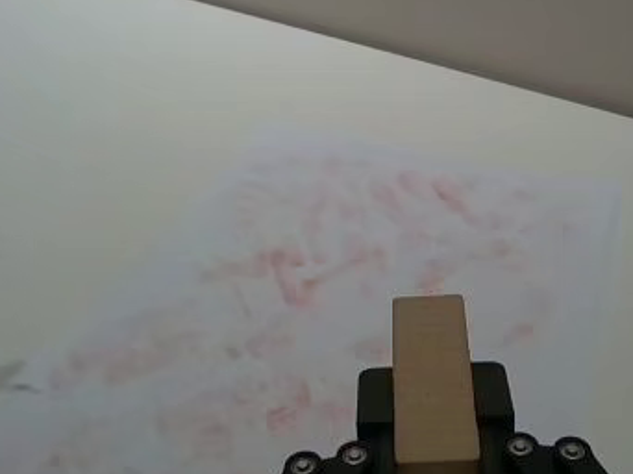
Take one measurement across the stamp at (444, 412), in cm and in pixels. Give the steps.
Physical size ≈ 1.7 cm
Endpoints: (392, 414), (475, 411)
Size in pixels = √((475 - 392)² + (414 - 411)²) = 83 px
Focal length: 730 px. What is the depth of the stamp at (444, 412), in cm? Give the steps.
Depth = focal length · physical size / size in pixels = 730 · 1.7 / 83 = 15.0 cm
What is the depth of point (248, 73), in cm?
46.8
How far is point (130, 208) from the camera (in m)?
0.353
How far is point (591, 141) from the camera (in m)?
0.421
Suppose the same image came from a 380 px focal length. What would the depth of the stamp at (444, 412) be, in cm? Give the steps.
Depth = focal length · physical size / size in pixels = 380 · 1.7 / 83 = 7.8 cm
